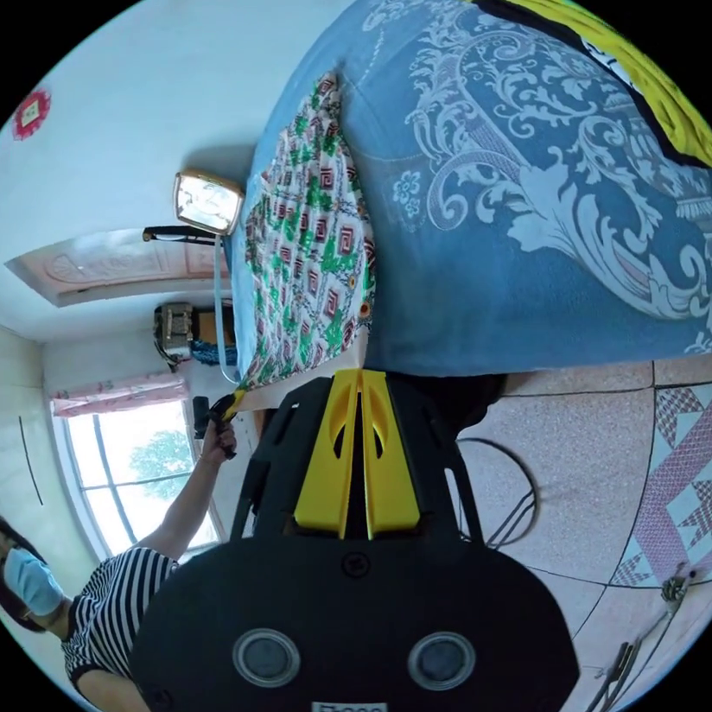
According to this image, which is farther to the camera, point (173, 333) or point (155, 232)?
point (173, 333)

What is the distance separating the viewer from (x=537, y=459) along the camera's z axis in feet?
1.911

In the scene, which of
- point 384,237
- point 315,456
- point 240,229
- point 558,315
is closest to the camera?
point 315,456

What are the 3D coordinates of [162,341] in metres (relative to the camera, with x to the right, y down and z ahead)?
(-2.185, -0.212, 2.243)

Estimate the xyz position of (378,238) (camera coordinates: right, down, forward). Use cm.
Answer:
(2.7, -13.9, 27.2)

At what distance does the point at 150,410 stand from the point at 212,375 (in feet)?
3.694

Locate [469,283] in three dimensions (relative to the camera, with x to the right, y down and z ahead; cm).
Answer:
(9.4, -6.1, 18.6)

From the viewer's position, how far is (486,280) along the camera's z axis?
17.3 centimetres

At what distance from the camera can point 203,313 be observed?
264.4cm

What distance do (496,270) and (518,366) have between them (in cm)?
8.3

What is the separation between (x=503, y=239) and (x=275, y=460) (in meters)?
0.204

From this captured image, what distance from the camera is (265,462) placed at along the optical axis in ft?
0.231

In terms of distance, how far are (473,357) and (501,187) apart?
0.481 feet

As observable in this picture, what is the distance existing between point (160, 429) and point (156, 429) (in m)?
0.056

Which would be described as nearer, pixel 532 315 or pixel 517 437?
pixel 532 315

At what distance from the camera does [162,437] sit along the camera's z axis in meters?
2.833

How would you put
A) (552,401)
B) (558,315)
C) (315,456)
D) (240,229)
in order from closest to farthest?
(315,456), (558,315), (552,401), (240,229)

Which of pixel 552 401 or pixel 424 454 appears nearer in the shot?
pixel 424 454

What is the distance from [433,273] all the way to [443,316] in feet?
0.138

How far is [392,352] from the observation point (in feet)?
0.914

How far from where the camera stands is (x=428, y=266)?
8.65 inches

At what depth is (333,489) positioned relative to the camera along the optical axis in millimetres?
64

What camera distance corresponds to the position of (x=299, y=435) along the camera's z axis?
7.9cm
